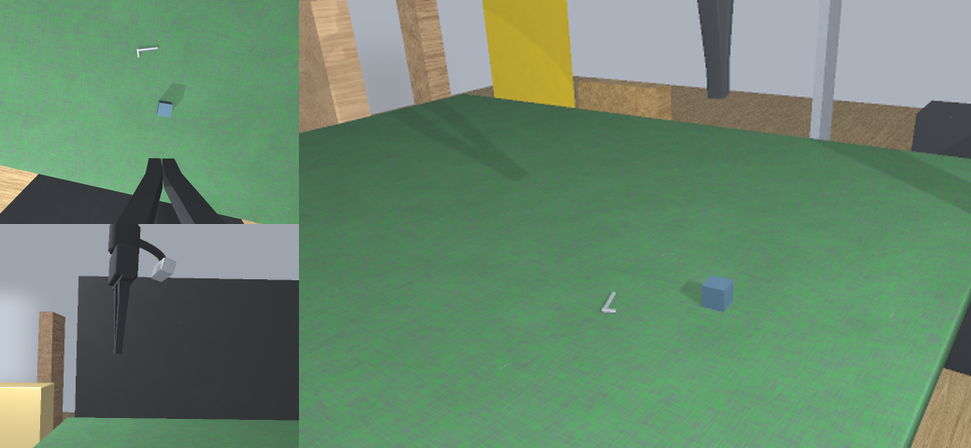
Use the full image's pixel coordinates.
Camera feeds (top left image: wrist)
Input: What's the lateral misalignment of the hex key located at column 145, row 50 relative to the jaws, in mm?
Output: The lateral move that lines the hand up with the hex key located at column 145, row 50 is 15 mm left.
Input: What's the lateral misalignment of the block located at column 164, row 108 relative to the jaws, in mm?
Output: The lateral move that lines the hand up with the block located at column 164, row 108 is 15 mm right.
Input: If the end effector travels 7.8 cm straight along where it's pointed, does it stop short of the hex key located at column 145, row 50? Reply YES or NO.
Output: YES
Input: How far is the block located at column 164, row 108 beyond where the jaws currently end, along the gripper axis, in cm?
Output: Looking down the gripper's axis, the fingertips are behind the block located at column 164, row 108 by 16.3 cm.
